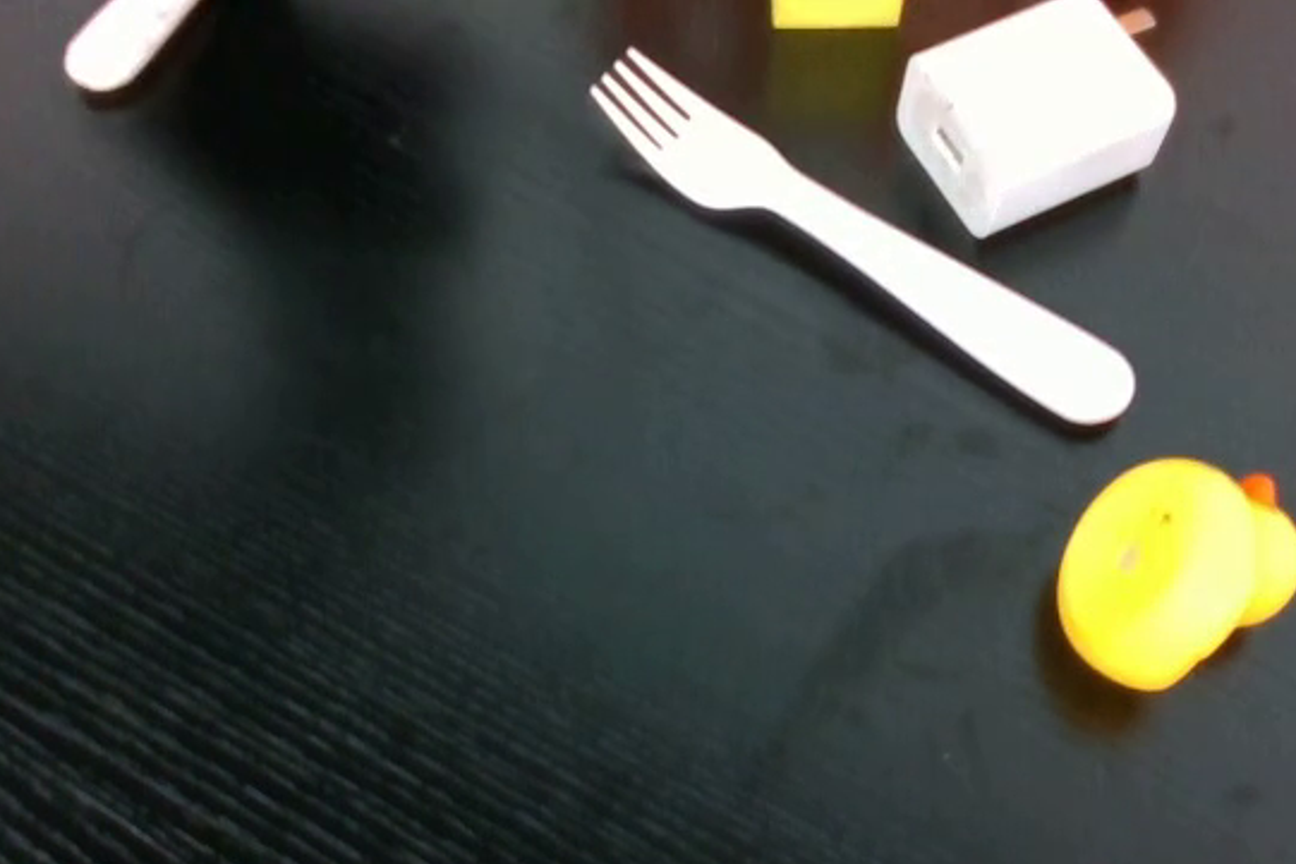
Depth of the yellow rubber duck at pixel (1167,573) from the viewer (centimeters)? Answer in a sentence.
Measured from the camera, the yellow rubber duck at pixel (1167,573) is 30.2 centimeters away.
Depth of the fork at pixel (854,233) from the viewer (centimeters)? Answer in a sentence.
Measured from the camera, the fork at pixel (854,233) is 37.2 centimeters away.
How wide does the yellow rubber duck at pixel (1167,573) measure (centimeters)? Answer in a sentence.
Side to side, the width of the yellow rubber duck at pixel (1167,573) is about 4.0 centimeters.
